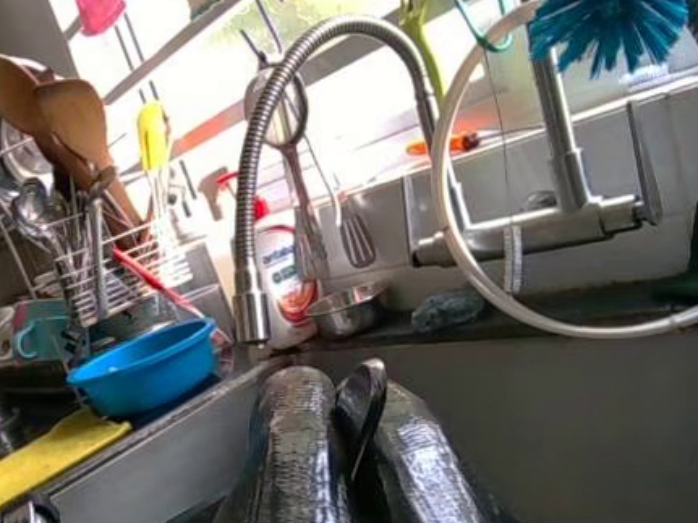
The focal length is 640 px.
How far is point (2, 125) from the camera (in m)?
0.76
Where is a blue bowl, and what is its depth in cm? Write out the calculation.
Pixel: (149, 371)
Edge pixels: (86, 396), (211, 346)
Apparent size = √((211 - 86)² + (396 - 346)²) = 135 px
True size ≈ 13.6 cm
Distance from the camera = focal length × true size / apparent size = 640 × 13.6 / 135 = 64.5 cm
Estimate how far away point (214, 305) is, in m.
0.79
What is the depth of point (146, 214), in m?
0.82
